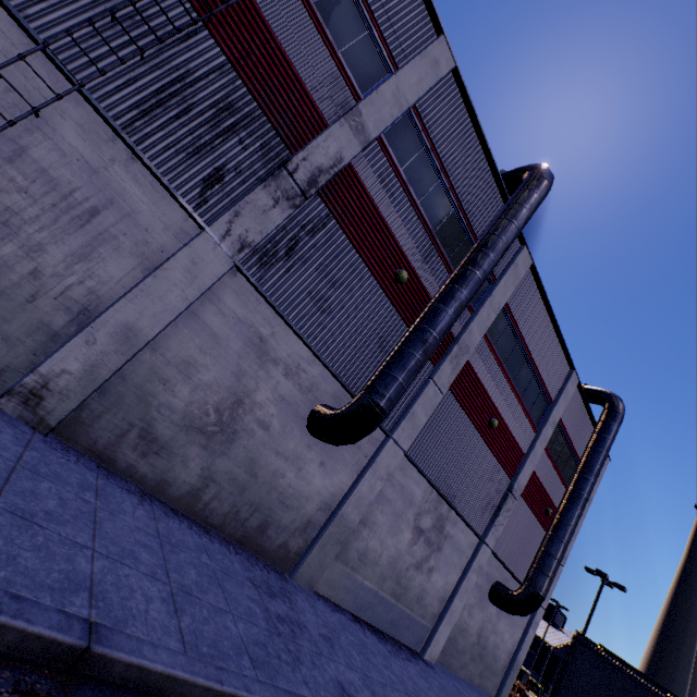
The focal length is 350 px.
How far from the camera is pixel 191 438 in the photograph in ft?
26.3

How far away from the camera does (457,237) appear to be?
1270 cm

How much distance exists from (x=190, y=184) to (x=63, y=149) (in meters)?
2.11

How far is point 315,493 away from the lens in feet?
33.1

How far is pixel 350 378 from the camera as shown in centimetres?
1041

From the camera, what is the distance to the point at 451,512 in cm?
1388

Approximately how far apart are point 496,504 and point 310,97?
1687cm

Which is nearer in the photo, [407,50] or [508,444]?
[407,50]

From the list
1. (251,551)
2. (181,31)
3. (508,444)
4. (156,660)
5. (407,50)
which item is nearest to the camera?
(156,660)

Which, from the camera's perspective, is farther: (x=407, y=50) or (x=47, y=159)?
(x=407, y=50)

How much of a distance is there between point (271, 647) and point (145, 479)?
4.20m

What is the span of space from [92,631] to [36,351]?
202 inches

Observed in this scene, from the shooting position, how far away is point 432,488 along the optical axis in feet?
42.9

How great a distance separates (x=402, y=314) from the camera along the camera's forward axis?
37.2 ft

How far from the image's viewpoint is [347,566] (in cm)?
1109

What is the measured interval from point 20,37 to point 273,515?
35.9 feet

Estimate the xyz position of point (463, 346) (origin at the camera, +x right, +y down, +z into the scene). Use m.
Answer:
(4.27, -0.06, 12.95)

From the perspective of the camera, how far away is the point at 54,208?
630 cm

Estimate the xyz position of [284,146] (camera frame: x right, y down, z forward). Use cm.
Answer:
(-157, -498, 859)

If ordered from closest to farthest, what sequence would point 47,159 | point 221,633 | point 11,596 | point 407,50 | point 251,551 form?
point 11,596 → point 221,633 → point 47,159 → point 251,551 → point 407,50

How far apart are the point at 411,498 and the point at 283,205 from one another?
34.2ft

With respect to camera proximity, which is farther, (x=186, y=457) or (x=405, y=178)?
(x=405, y=178)

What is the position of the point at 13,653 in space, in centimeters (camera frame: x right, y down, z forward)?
(-280, 255, 291)
